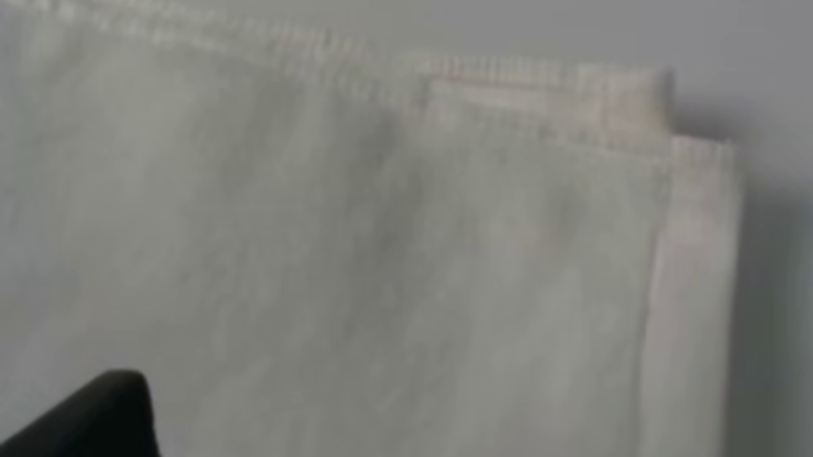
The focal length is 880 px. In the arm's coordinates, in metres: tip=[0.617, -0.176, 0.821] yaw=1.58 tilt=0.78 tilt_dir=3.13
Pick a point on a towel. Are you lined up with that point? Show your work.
Towel: at (359, 302)
Going straight down, the gripper lands at: (453, 450)
Offset right in the image ~ -0.023 m
Offset up in the image ~ 0.035 m
Image right, in the arm's axes = (cos(yaw), sin(yaw)) = (cos(1.58), sin(1.58)) = (-0.009, 1.000)
Image up, in the arm's axes = (-sin(yaw), cos(yaw)) = (-1.000, -0.009)
Move = offset right * image right + offset up * image up = -0.023 * (-0.009, 1.000) + 0.035 * (-1.000, -0.009) = (-0.035, -0.023) m
Goal = tip + move = (0.617, -0.176) + (-0.035, -0.023) = (0.582, -0.199) m
Length of the move = sqrt((-0.035)**2 + (-0.023)**2) = 0.042 m
Lined up (within 0.02 m)? 0.042 >= 0.02, so no
